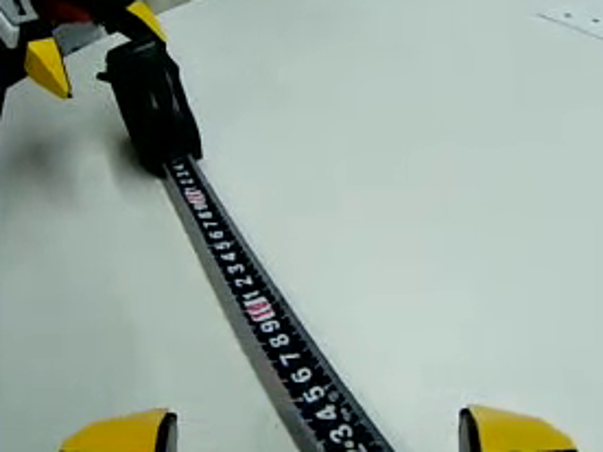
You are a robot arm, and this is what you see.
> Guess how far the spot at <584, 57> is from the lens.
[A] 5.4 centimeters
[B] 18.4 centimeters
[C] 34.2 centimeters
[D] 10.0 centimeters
[C]
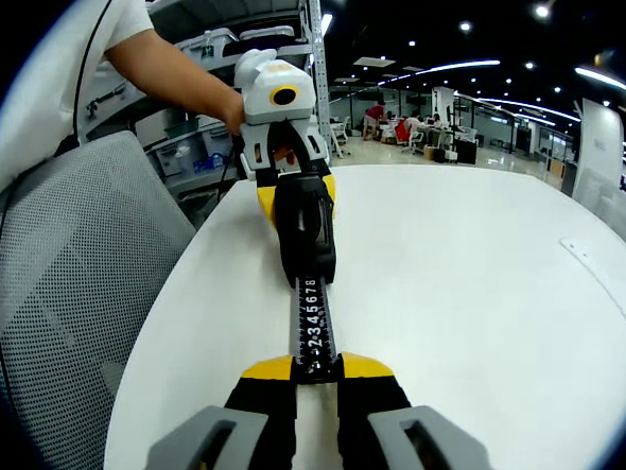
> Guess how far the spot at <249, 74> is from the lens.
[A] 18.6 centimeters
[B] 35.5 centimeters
[A]
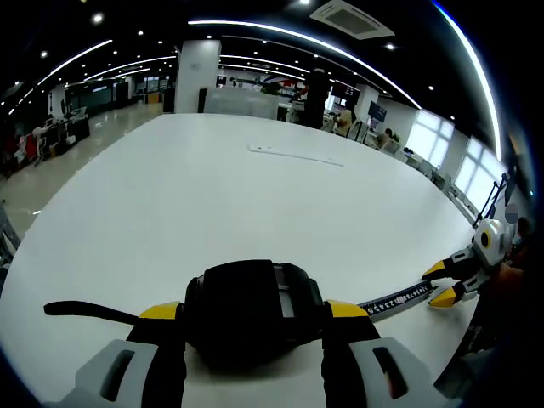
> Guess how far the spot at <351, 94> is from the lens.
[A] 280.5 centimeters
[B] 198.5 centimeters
[A]
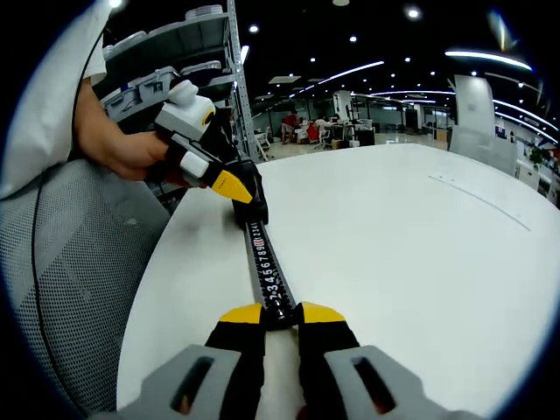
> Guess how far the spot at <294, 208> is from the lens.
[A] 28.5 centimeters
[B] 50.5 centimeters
[A]
